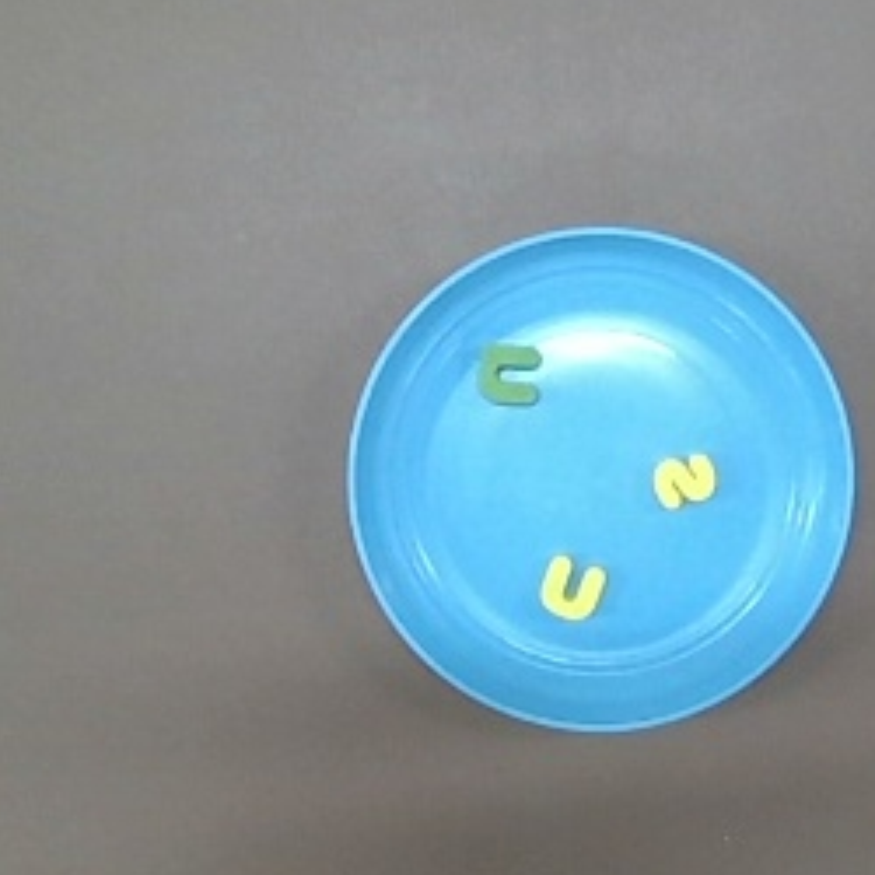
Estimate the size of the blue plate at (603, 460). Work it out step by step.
True size ≈ 19.5 cm
Edge pixels: (351, 479), (852, 479)
Size in the image = 852 - 351 = 501 px
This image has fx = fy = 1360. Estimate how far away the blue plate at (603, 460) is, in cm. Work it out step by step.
Depth = focal length · true size / size in the image = 1360 · 19.5 / 501 = 52.9 cm
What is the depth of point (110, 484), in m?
0.553
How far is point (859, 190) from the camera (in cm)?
53.7
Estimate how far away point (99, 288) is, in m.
0.542
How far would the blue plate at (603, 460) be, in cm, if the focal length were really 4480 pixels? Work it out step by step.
Depth = focal length · true size / size in the image = 4480 · 19.5 / 501 = 174.4 cm
